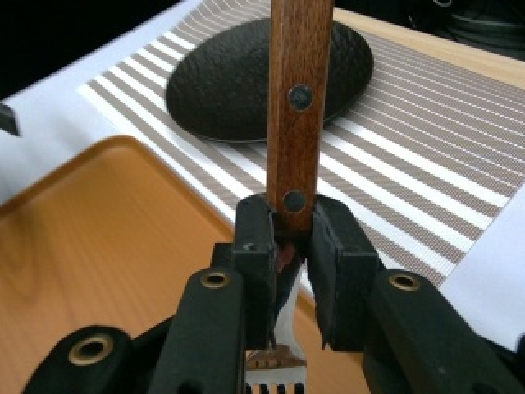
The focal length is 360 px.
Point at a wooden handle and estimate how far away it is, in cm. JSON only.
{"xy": [304, 120], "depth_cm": 8.2}
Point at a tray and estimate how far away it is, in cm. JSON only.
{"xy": [81, 258], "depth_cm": 28.2}
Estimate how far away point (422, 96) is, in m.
0.325
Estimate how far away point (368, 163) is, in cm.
28.9
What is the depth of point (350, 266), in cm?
7.2
